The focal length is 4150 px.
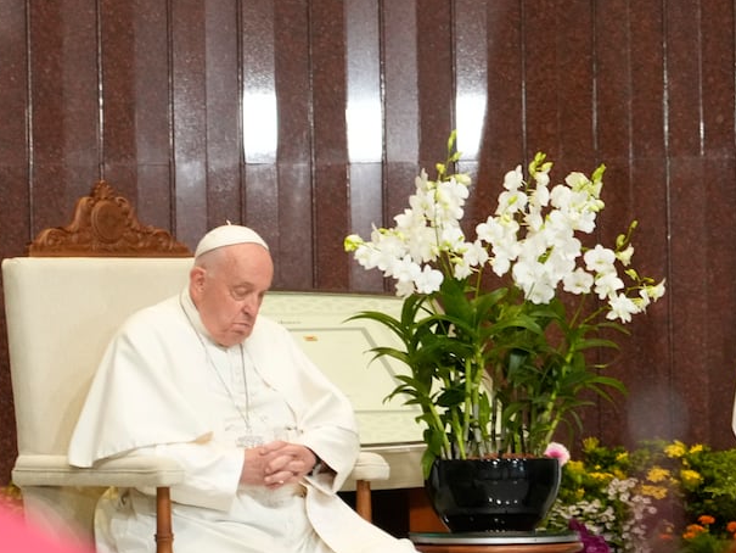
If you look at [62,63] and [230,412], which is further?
[62,63]

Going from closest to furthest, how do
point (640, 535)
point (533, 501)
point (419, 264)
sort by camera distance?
point (533, 501)
point (419, 264)
point (640, 535)

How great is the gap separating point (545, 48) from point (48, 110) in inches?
87.0

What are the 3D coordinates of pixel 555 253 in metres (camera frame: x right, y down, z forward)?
(0.53, -0.06, 11.70)

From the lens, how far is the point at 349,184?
1777cm

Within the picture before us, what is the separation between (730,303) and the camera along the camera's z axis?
1804 cm

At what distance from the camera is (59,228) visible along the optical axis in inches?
501

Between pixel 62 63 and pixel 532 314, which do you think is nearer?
pixel 532 314

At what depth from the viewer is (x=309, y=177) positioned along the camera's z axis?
58.1 ft

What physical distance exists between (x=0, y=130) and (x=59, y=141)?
260 mm

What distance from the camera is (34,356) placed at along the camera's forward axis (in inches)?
485

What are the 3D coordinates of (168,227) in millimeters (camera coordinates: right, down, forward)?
(-851, -210, 17714)

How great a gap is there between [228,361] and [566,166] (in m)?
6.26

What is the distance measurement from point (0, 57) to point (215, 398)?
224 inches

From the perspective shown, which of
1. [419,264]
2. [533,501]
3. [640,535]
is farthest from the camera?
[640,535]

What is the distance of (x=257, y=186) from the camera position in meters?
17.7

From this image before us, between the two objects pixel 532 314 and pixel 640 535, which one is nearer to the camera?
pixel 532 314

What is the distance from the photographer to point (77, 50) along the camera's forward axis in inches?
687

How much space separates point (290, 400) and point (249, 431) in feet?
0.69

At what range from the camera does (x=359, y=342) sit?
15.4m

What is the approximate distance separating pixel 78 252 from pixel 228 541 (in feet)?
5.56

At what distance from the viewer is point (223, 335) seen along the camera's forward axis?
39.3 ft

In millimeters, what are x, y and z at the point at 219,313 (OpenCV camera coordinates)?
(-426, 106, 11916)
